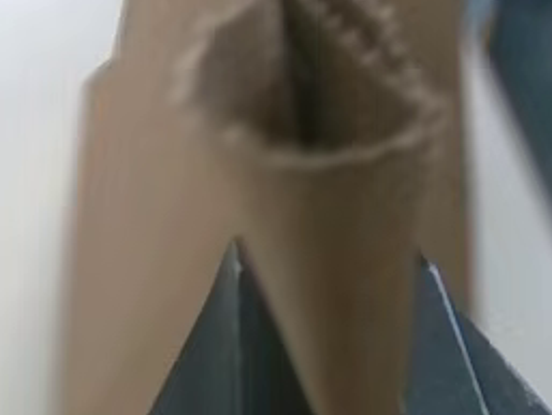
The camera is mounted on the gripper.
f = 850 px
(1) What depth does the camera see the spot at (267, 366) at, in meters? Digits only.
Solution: 0.066
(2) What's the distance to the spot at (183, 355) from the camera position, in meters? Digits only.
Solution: 0.077
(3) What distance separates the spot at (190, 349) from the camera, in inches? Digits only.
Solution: 3.0
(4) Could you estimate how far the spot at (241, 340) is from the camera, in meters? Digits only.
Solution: 0.068
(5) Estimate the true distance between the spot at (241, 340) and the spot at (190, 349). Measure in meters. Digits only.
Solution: 0.009
